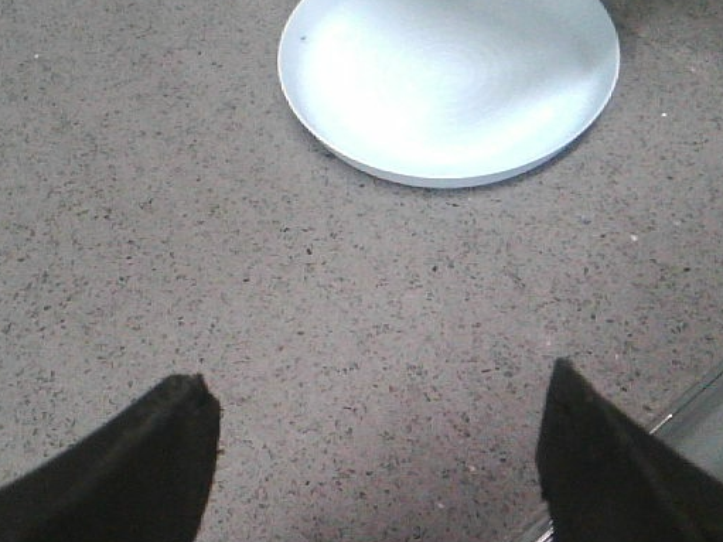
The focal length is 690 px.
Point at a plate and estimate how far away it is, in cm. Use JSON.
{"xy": [442, 74], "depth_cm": 38.9}
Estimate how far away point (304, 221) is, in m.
0.346
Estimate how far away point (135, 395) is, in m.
0.302
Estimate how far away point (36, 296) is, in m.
0.331
